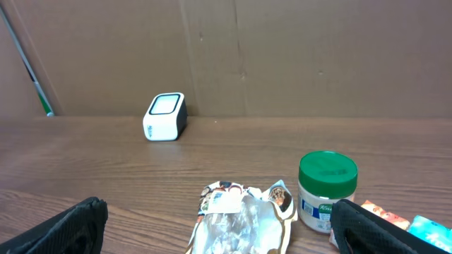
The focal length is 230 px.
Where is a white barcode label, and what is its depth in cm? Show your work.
Pixel: (224, 202)
Endpoints: (209, 202), (241, 202)
Apparent size = 241 - 209 = 32 px
Real size ≈ 4.5 cm
Depth = focal length · real size / apparent size = 230 · 4.5 / 32 = 32.3 cm
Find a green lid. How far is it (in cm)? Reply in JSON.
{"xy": [328, 169], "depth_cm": 26.9}
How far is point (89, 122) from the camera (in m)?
0.79
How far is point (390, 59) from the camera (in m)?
0.50
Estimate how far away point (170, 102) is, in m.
0.60
